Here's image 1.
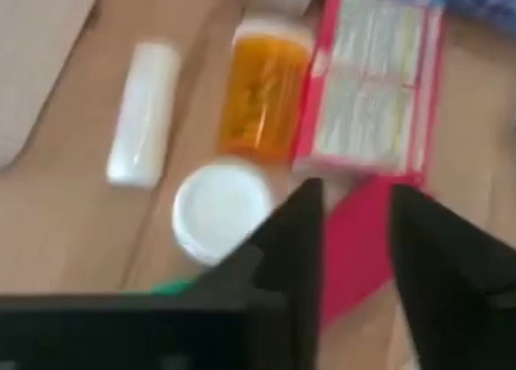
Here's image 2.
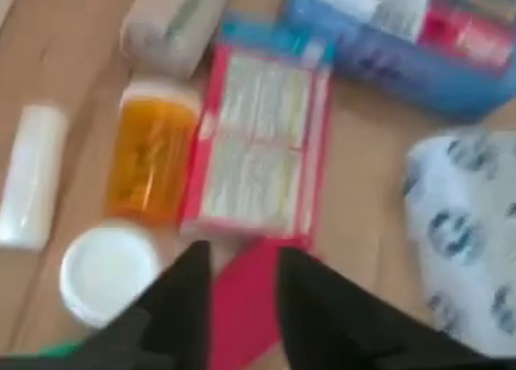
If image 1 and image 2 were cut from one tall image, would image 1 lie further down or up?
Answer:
Down.
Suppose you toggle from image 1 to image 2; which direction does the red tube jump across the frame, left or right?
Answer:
Left.
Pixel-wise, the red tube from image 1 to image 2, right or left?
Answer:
Left.
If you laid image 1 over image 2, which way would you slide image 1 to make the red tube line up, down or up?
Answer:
Down.
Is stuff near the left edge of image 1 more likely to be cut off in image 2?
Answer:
Yes.
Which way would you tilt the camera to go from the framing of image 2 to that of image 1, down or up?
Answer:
Down.
